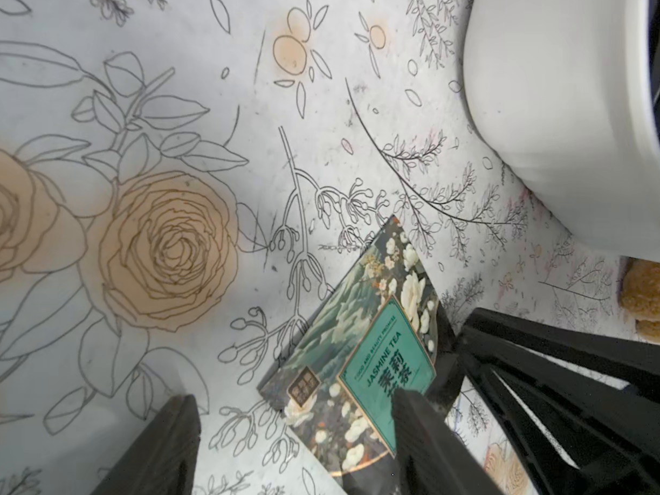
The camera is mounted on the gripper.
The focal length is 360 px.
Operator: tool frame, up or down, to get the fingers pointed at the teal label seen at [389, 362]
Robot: For pointing at the teal label seen at [389, 362], the required vertical shift in the gripper frame is down.
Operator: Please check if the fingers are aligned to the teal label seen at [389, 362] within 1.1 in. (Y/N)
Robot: N
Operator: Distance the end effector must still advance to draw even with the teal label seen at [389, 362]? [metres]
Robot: Along the tool axis, the teal label seen at [389, 362] sits beyond the tool tip by 0.043 m.
